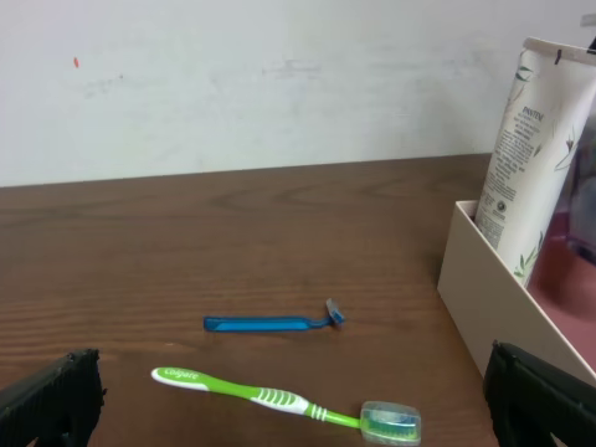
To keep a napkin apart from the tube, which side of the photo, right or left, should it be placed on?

left

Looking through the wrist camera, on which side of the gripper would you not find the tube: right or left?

left

